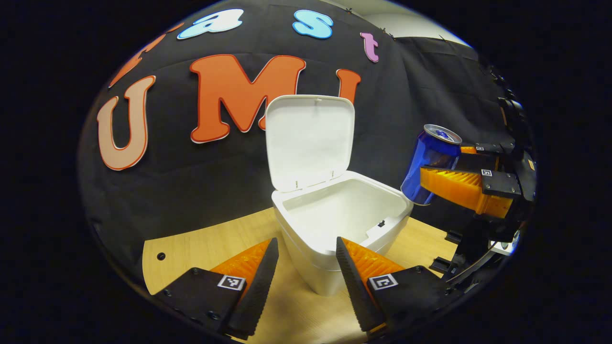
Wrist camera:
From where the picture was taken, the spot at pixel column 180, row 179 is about 35.9 cm away.
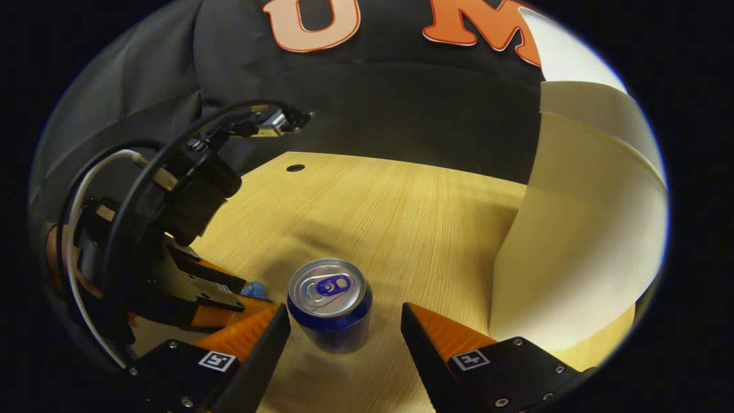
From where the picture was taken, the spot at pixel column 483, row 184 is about 48.9 cm away.
